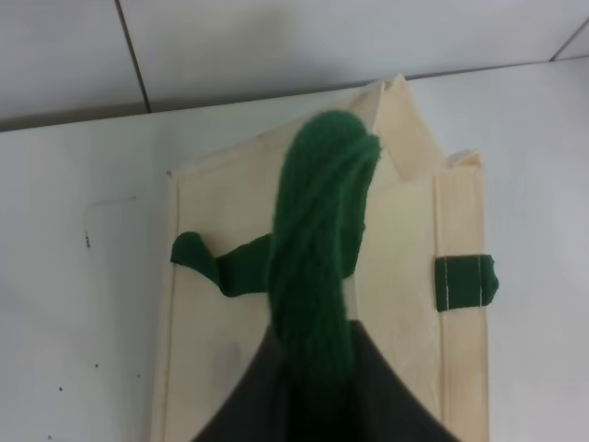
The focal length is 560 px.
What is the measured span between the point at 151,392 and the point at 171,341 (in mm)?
41

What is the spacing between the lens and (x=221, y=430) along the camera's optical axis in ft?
0.266

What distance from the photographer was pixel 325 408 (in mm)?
95

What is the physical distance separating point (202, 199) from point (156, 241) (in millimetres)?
56

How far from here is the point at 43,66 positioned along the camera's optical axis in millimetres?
437

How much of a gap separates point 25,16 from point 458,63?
37.6 centimetres

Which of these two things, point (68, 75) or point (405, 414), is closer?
point (405, 414)

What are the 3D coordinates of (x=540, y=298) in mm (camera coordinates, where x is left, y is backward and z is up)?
(-219, -506, -69)

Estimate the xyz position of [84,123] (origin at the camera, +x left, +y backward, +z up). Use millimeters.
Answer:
(184, -501, 85)

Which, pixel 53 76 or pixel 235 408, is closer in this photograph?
pixel 235 408

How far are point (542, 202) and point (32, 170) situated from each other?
457mm

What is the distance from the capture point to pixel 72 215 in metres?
0.478

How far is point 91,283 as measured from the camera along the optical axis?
465 millimetres

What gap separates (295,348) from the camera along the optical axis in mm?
93

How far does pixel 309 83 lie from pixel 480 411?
0.324 m

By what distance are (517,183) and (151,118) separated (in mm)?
343

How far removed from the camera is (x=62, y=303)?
45.8 cm

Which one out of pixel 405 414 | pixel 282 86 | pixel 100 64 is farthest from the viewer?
pixel 282 86

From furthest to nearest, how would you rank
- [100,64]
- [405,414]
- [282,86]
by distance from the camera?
[282,86]
[100,64]
[405,414]

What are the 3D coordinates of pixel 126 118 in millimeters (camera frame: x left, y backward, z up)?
(149, -507, 91)

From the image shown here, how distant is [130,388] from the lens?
1.467 ft

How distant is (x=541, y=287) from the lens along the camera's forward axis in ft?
1.670

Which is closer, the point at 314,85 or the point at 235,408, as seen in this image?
the point at 235,408
